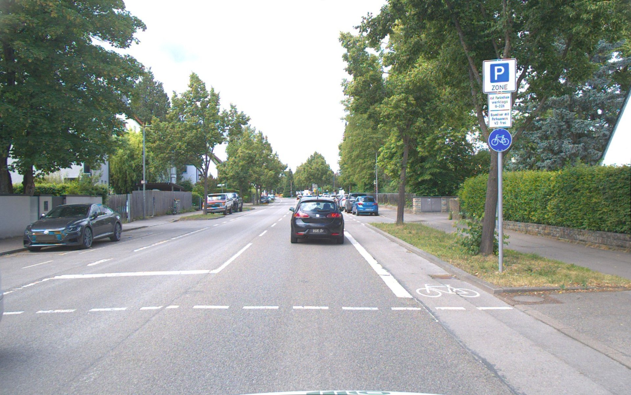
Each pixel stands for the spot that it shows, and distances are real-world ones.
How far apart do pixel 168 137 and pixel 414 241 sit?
26.7m

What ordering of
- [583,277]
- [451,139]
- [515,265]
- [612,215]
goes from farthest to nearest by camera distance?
[451,139] → [612,215] → [515,265] → [583,277]

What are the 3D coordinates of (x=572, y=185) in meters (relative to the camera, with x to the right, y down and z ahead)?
(7.49, -0.25, 15.75)

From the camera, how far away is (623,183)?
1321cm

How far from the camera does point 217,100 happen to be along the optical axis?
40763 millimetres

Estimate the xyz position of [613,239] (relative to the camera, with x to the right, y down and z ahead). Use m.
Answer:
(7.54, 1.12, 13.68)

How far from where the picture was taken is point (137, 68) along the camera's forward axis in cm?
2231

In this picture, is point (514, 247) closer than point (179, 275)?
No

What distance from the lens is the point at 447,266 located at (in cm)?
1138

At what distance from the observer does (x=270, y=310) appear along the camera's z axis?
702 cm

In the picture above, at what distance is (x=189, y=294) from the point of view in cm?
823

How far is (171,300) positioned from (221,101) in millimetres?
34802

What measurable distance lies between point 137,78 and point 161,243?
33.0 feet

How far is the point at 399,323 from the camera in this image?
21.1 ft

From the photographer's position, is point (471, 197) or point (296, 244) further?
point (471, 197)

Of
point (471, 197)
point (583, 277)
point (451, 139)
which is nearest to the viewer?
point (583, 277)

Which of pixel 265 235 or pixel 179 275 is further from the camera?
pixel 265 235

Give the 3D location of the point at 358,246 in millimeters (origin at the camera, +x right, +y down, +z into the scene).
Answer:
(1135, 1514, 16165)

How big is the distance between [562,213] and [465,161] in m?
25.6

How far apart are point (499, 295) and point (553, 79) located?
5.94 metres

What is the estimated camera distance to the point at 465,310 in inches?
285

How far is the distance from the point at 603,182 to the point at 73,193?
81.2 feet

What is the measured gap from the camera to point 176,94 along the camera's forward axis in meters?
41.0
